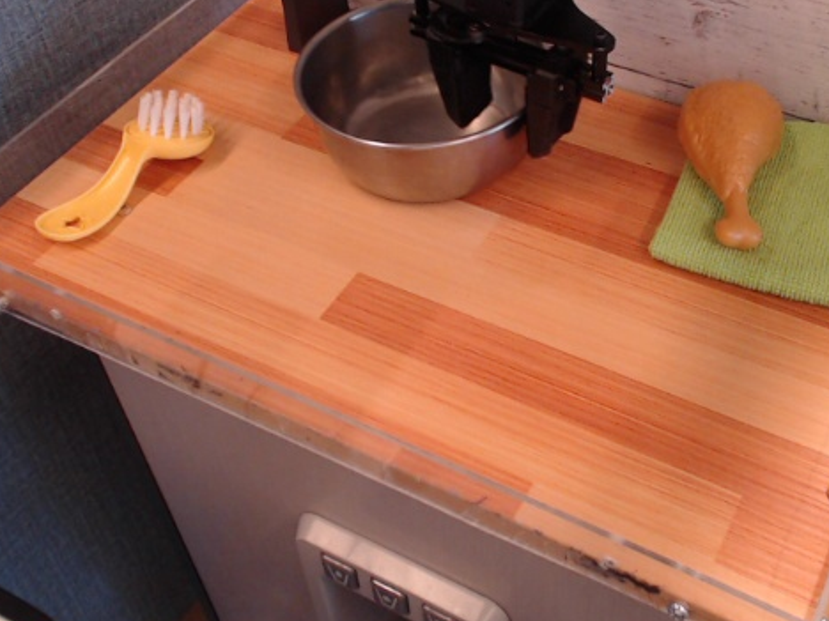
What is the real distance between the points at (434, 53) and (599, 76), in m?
0.078
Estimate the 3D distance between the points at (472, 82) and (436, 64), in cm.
2.3
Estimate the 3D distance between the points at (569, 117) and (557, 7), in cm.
5.5
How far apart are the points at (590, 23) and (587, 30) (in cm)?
0.5
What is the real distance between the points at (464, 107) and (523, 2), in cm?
7.8
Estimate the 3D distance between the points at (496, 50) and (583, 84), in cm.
4.4
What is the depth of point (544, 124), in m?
0.469
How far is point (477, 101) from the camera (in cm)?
51.1
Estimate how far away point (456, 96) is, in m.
0.491
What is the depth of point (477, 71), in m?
0.499
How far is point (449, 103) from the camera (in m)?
0.497
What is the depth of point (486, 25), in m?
0.450
